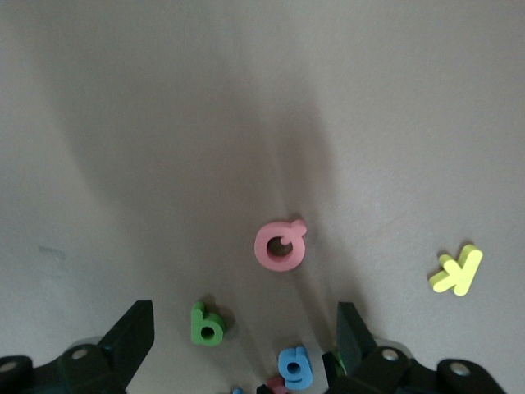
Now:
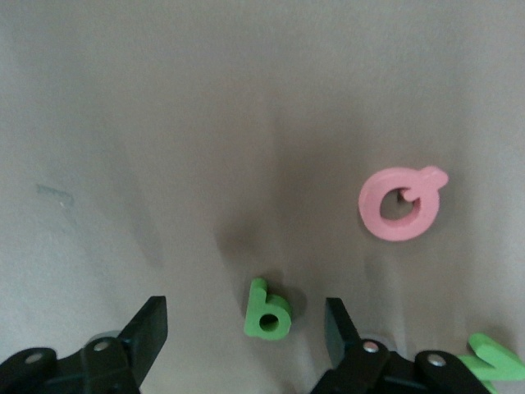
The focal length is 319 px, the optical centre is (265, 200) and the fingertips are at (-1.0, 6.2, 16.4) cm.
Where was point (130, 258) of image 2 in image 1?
[108, 292]
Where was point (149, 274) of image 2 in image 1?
[123, 303]
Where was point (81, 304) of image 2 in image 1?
[75, 329]
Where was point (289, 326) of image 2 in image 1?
[221, 335]
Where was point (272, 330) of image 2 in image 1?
[211, 338]
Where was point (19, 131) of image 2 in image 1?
[25, 211]
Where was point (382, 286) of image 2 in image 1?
[278, 304]
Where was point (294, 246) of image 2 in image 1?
[218, 278]
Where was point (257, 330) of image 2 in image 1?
[200, 339]
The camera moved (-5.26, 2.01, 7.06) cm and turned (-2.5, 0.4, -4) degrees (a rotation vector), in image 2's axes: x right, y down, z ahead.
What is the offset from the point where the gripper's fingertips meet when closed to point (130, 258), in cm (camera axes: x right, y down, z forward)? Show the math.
Match in image 1: (108, 292)
Lens distortion: small
Corrected for the turn = (108, 292) rotated by (2.5, -0.4, 4) degrees = (101, 266)
Parallax in x = 101 - 130 = -29 px
Pixels from centre = 101 - 265 = -164 px
Depth = (focal length * move right - pixels from centre * move ahead) / parallax = (319 * (-5.26) - (-164) * 7.06) / (-29) = (-1677.94 - (-1157.84)) / (-29) = -520.1 / (-29) = 17.9 cm
Right of the camera = (x - centre x) * depth / focal length = (130 - 265) * 17.9 / 319 = -7.6 cm
Down from the camera = (y - centre y) * depth / focal length = (258 - 200) * 17.9 / 319 = 3.3 cm
From the fingertips = (right, down, depth) - fingertips = (-7.6, 3.3, 17.9) - (-1.0, 6.2, 16.4) = (-6.6, -2.9, 1.5) cm
Between the fingers? no
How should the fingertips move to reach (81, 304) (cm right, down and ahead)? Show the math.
Match in image 1: (75, 329)
Lens distortion: small, but the shift is too small to rely on once the turn is undone
Estimated depth ~ 18.4 cm
Right of the camera = (x - centre x) * depth / focal length = (81 - 265) * 18.4 / 319 = -10.6 cm
Down from the camera = (y - centre y) * depth / focal length = (304 - 200) * 18.4 / 319 = 6.0 cm
From the fingertips = (right, down, depth) - fingertips = (-10.6, 6.0, 18.4) - (-1.0, 6.2, 16.4) = (-9.6, -0.2, 2.0) cm
Between the fingers? no
